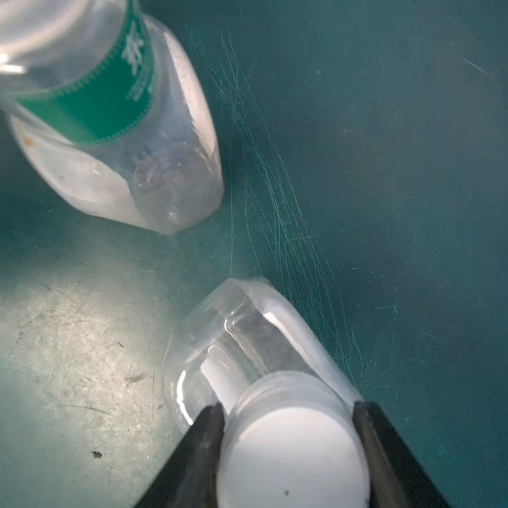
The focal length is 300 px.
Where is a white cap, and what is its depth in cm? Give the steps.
Position in the image: (293, 480)
Endpoints: (220, 455), (364, 455)
Size in pixels = 364 − 220 = 144 px
Real size ≈ 3.5 cm
Distance from the camera = focal length × real size / size in pixels = 300 × 3.5 / 144 = 7.3 cm
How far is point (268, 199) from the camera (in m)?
0.241
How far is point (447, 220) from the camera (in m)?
0.269
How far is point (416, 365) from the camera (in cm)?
26.1
